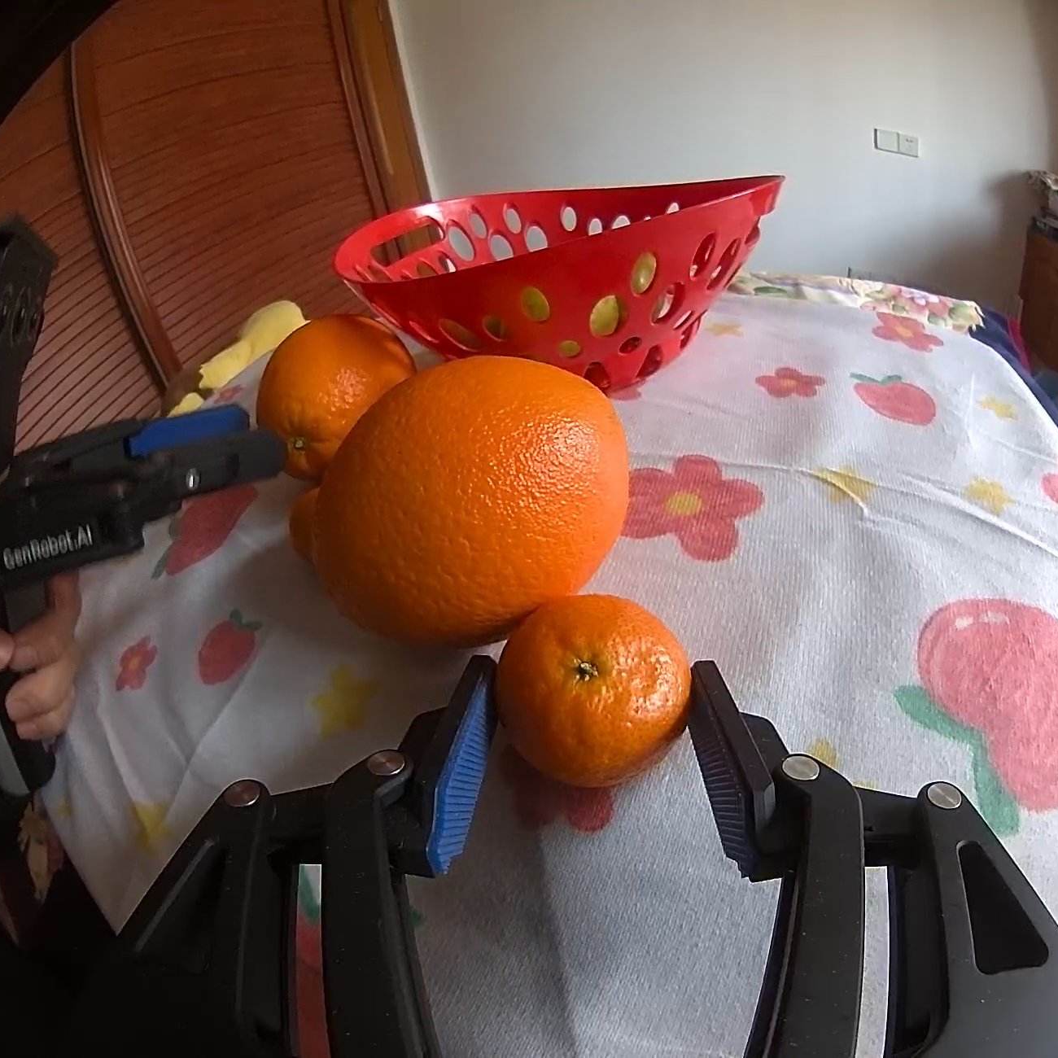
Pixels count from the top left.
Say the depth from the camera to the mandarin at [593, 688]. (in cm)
roughly 9.6 cm
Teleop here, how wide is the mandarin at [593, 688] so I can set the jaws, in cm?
roughly 4.1 cm
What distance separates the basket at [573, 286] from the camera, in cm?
roughly 16.4 cm
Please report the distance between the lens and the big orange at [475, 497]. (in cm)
roughly 10.7 cm
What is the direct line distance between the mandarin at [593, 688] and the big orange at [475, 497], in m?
roughly 0.047 m
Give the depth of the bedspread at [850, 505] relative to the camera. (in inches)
roughly 6.7 in
